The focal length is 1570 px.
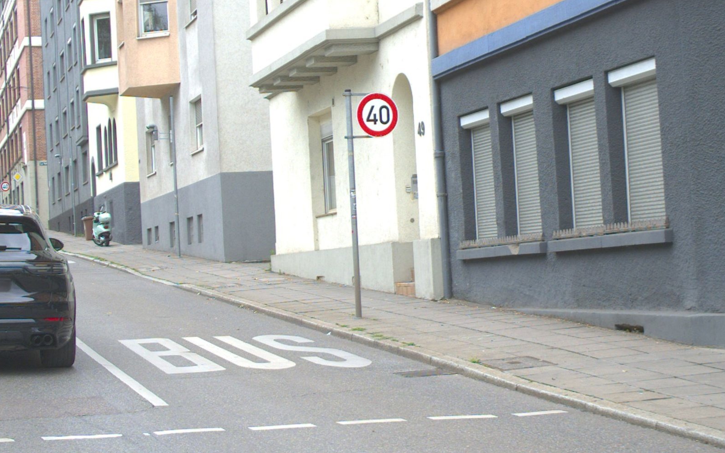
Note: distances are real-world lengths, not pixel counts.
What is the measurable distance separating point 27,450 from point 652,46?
8.67m

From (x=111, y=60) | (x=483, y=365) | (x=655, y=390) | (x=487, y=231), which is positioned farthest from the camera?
(x=111, y=60)

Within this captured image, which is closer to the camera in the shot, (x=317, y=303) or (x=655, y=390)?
(x=655, y=390)

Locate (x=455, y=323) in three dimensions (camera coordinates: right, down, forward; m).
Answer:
(1.14, 1.18, 19.16)

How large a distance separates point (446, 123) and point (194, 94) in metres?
20.1

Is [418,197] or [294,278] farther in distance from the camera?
[294,278]

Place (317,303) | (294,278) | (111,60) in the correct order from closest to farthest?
1. (317,303)
2. (294,278)
3. (111,60)

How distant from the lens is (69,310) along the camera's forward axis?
575 inches

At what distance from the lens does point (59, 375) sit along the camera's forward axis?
604 inches

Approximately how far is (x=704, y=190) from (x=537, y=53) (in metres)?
4.47

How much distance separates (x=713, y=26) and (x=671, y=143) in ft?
5.77

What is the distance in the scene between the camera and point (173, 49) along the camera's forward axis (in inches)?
1634

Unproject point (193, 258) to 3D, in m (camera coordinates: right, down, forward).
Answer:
(-4.37, 0.82, 40.35)

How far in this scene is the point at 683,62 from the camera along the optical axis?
51.5 feet

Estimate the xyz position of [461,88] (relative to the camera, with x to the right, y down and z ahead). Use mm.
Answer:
(1400, -1937, 22137)

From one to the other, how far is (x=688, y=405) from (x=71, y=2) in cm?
6534

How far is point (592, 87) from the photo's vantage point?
1800cm

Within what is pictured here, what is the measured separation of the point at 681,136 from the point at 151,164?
38919 millimetres

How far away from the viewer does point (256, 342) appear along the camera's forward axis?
1904 centimetres

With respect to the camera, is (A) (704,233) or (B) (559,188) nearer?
(A) (704,233)

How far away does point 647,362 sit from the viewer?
1459 centimetres

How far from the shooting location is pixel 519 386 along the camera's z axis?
1395 centimetres

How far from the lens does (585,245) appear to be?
702 inches
